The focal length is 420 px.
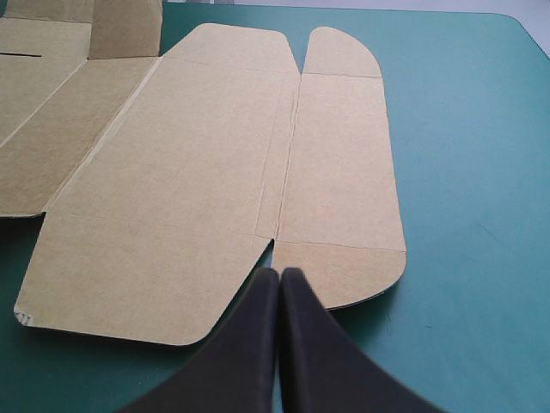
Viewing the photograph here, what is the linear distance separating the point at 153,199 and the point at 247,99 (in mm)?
176

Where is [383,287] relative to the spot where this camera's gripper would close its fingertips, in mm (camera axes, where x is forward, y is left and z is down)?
(165, -72, 36)

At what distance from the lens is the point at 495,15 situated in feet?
2.197

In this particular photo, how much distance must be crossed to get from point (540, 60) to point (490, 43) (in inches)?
2.72

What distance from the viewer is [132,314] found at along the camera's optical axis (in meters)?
0.269

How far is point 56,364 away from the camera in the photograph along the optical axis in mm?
259

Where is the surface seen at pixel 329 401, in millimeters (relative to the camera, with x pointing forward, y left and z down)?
(62, -8, 31)

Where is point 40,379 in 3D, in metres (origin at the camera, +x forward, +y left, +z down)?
(0.252, 0.137, 0.114)

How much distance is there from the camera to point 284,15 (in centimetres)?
66.5

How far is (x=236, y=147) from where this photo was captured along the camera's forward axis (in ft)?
1.316

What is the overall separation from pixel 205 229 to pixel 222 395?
26.7 cm

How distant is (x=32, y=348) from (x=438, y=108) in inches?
17.08

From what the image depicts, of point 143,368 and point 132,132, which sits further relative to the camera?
point 132,132

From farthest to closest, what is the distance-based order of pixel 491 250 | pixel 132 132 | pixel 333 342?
pixel 132 132 → pixel 491 250 → pixel 333 342

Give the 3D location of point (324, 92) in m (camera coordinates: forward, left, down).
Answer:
(0.487, -0.058, -0.108)

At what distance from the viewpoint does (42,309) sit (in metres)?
0.273

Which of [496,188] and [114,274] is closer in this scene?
[114,274]

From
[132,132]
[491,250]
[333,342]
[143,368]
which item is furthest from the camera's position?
[132,132]

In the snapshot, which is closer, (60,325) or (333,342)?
(333,342)

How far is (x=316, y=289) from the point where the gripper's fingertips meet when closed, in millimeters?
169

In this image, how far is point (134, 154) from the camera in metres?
0.390

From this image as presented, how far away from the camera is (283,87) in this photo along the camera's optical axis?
0.492 m

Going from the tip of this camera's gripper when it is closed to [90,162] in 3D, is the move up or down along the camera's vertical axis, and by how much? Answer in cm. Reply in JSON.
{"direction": "up", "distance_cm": 5.4}

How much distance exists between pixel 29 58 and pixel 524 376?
58.8 cm

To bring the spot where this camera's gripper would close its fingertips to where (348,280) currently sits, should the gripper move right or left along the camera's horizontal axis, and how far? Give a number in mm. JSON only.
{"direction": "right", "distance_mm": 50}

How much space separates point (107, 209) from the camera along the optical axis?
340 millimetres

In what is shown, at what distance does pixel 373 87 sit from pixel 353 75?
0.034m
